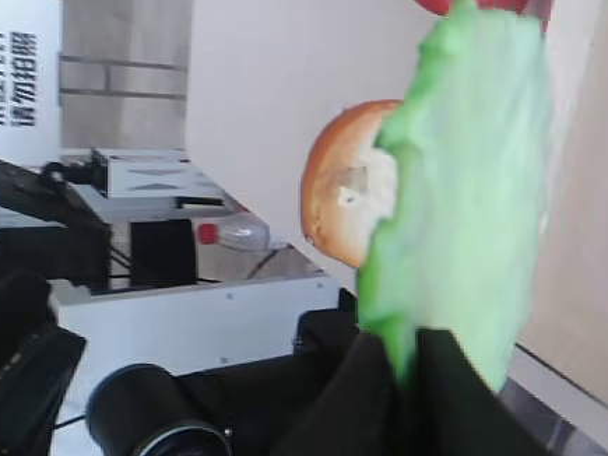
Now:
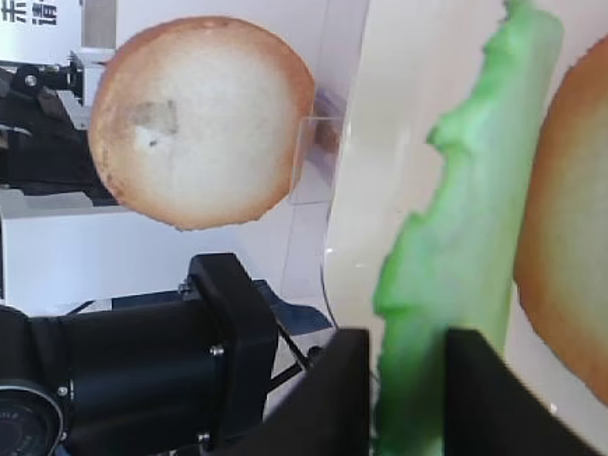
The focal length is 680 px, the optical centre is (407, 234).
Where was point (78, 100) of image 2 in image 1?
[102, 193]
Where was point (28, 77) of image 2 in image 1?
[54, 174]
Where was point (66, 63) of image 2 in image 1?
[88, 159]
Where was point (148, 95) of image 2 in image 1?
[351, 162]
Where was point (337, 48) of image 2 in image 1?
hidden
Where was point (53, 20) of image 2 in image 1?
[32, 121]
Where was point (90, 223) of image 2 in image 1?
[138, 303]
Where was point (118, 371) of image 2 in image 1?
[265, 412]
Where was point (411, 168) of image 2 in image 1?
[560, 203]
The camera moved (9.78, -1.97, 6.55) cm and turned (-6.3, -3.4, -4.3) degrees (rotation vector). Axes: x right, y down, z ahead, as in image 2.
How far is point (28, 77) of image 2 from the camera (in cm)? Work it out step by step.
Match in image 1: (54, 174)
Lens distortion: small
With the camera's turn undone = (54, 174) rotated by (6.3, 3.4, 4.3) degrees = (106, 76)
Disparity in x = 106 - 28 = 78 px
Pixels from centre = 106 - 407 = -301 px
Depth = (focal length * move right - pixels from centre * move ahead) / disparity = (680 * 9.78 - (-301) * 6.55) / 78 = (6650.4 - (-1971.55)) / 78 = 8621.95 / 78 = 110.5 cm
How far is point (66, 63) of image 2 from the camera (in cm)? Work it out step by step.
Match in image 1: (88, 159)
Lens distortion: small
With the camera's turn undone = (88, 159) rotated by (6.3, 3.4, 4.3) degrees = (139, 63)
Disparity in x = 139 - 66 = 73 px
Pixels from centre = 139 - 407 = -268 px
Depth = (focal length * move right - pixels from centre * move ahead) / disparity = (680 * 9.78 - (-268) * 6.55) / 73 = (6650.4 - (-1755.4)) / 73 = 8405.8 / 73 = 115.1 cm
